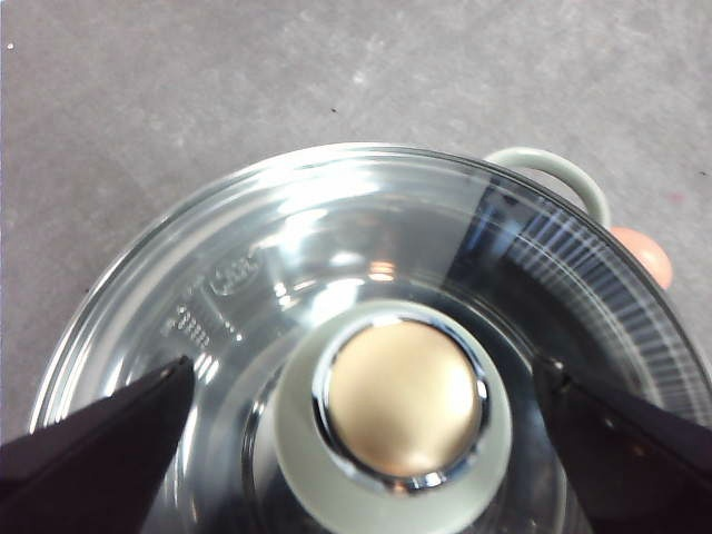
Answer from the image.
Operator: Determine whether the knob at pixel (402, 411) is located at a distance greater than 8 cm from the camera. Write 1 for yes and 0 for no.
Robot: 1
Operator: Determine whether the spot at (150, 385) is located at a distance greater than 30 cm from the camera. Write 1 for yes and 0 for no.
Robot: 0
Operator: Determine whether the spot at (543, 359) is located at a distance greater than 20 cm from the camera. Write 1 for yes and 0 for no.
Robot: 0
